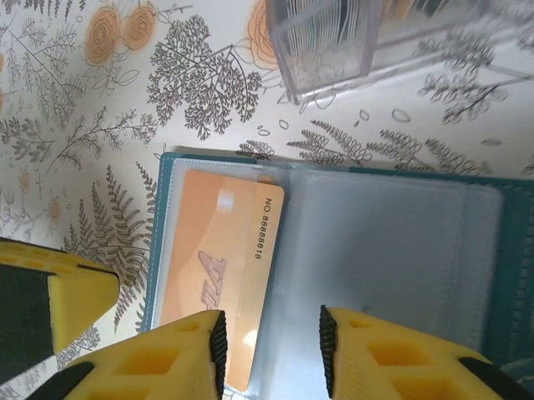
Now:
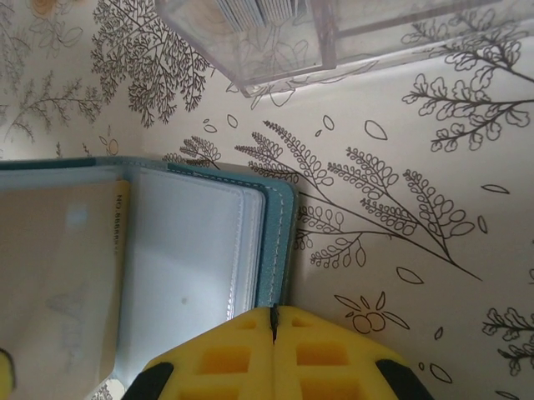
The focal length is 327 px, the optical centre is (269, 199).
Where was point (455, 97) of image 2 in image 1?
[454, 87]
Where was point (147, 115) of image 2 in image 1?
[203, 130]
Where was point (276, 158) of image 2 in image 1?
[323, 147]
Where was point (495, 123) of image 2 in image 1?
[484, 100]
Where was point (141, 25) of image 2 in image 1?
[197, 62]
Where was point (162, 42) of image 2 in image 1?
[217, 73]
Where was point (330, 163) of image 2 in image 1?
[368, 144]
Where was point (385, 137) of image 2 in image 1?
[408, 120]
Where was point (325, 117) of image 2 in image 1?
[361, 111]
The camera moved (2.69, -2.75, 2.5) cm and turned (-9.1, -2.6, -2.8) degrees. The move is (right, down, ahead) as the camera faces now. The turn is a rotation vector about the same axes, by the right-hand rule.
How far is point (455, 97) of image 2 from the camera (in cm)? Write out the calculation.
Same point in image 1: (454, 87)
Lens distortion: small
Without the rotation = (454, 87) rotated by (9.1, 2.6, 2.8) degrees = (495, 32)
Shift in y = 32 - 97 = -65 px
Pixels from centre = 32 - 199 = -167 px
Depth = (focal length * move down - pixels from centre * move ahead) / shift = (327 * (-2.75) - (-167) * 2.5) / (-65) = (-899.25 - (-417.5)) / (-65) = -481.75 / (-65) = 7.4 cm
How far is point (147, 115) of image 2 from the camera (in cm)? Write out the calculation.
Same point in image 1: (203, 130)
Lens distortion: small
Without the rotation = (203, 130) rotated by (9.1, 2.6, 2.8) degrees = (220, 71)
Shift in x = 220 - 147 = 73 px
Pixels from centre = 220 - 269 = -49 px
Depth = (focal length * move right - pixels from centre * move ahead) / shift = (327 * 2.69 - (-49) * 2.5) / 73 = (879.63 - (-122.5)) / 73 = 1002.13 / 73 = 13.7 cm
